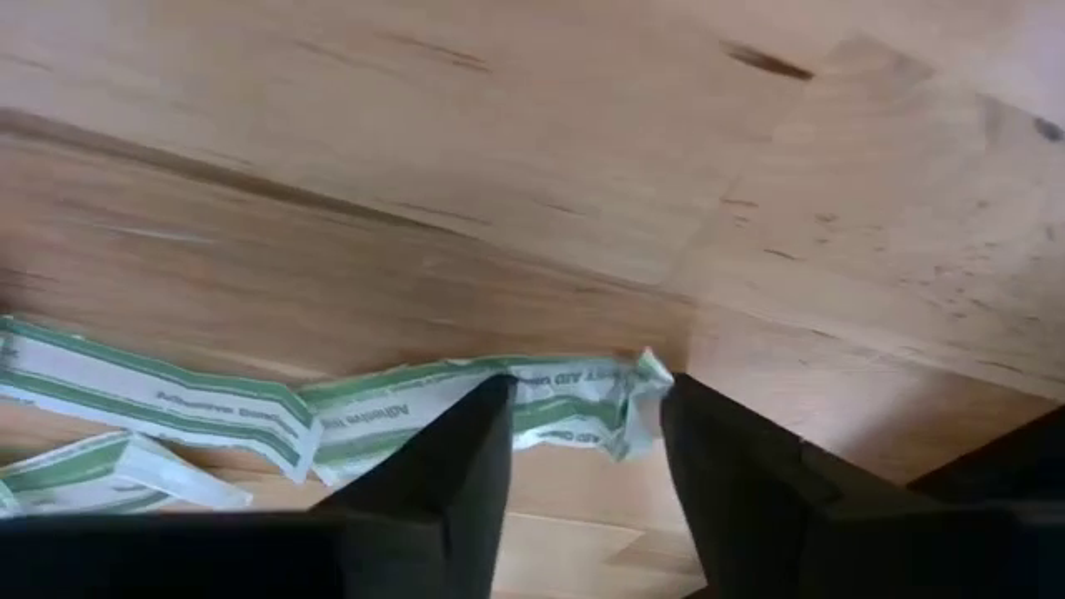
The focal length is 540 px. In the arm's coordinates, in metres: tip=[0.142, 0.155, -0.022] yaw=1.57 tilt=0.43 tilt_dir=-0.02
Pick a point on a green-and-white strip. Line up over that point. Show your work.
Green-and-white strip: pixel (556, 383)
Going straight down, the gripper lands at: (596, 390)
Offset right in the image ≈ -0.008 m
Offset up in the image ≈ 0.007 m
Image right, in the arm's axes = (cos(yaw), sin(yaw)) = (cos(1.57), sin(1.57)) = (0.001, 1.000)
Image up, in the arm's axes = (-sin(yaw), cos(yaw)) = (-1.000, 0.001)
Move = offset right × image right + offset up × image up = -0.008 × (0.001, 1.000) + 0.007 × (-1.000, 0.001) = (-0.007, -0.008) m
Goal = tip + move = (0.142, 0.155) + (-0.007, -0.008) = (0.135, 0.147) m
Distance to move = √((-0.007)² + (-0.008)²) = 0.011 m
Lined up already (within 0.02 m)? 0.011 < 0.02, so yes
